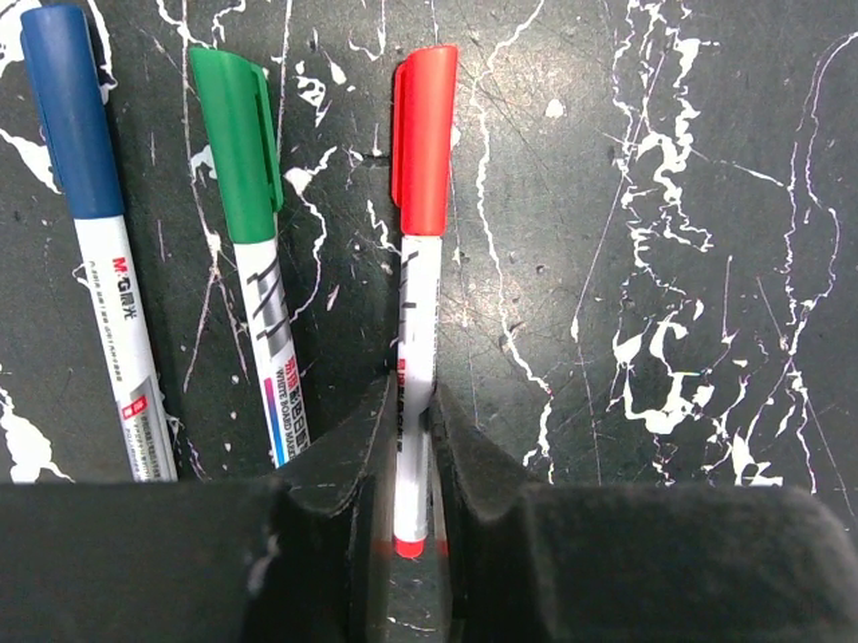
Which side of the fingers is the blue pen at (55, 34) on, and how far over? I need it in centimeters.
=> 7.1 left
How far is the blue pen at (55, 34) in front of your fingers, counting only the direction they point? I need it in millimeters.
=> 29
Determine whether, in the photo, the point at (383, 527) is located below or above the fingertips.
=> below
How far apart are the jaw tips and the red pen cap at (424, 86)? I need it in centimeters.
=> 7.9
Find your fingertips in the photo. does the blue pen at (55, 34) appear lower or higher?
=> higher
